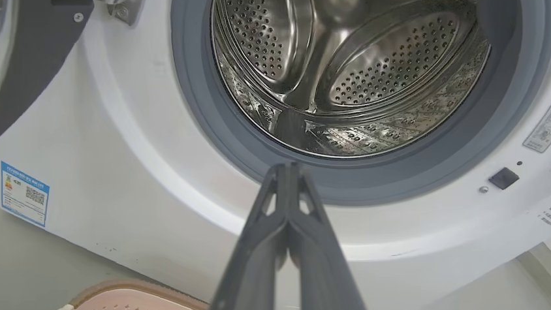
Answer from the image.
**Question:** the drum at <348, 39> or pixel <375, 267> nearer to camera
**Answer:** That would be pixel <375, 267>.

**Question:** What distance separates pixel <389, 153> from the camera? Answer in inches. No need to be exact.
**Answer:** It's roughly 16 inches from the lens.

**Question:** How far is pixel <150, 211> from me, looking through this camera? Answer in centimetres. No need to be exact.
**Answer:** 43 centimetres from the camera.

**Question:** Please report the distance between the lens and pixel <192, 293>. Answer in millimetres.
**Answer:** Maybe 539 millimetres.

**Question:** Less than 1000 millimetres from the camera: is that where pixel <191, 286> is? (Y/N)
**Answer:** Y

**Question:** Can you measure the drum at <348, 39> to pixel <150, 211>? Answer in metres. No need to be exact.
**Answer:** Around 0.49 metres.

